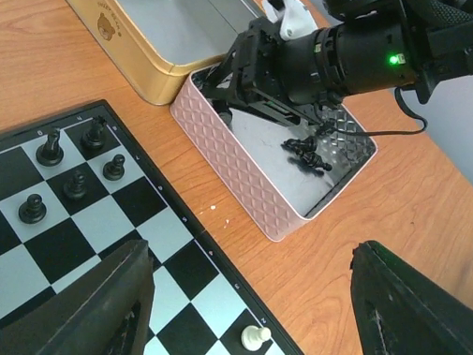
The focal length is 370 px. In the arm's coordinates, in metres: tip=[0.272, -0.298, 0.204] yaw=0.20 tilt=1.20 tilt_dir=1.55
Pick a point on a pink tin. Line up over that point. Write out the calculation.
Pink tin: at (233, 159)
Spot straight below the gripper: below the picture
Gap right in the picture ≈ 0.070 m
Gap up in the picture ≈ 0.159 m
Picture right, in the arm's axes = (cos(yaw), sin(yaw)) = (cos(0.20), sin(0.20)) = (0.980, 0.199)
Picture up, in the arm's axes = (-sin(yaw), cos(yaw)) = (-0.199, 0.980)
Move = gap right × picture right + gap up × picture up = 0.070 × (0.980, 0.199) + 0.159 × (-0.199, 0.980) = (0.037, 0.170) m
Target = tip + move = (0.272, -0.298) + (0.037, 0.170) = (0.309, -0.128) m
Length of the move = √(0.037² + 0.170²) = 0.174 m
Lined up before the move (within 0.02 m)? 0.174 ≥ 0.02, so no
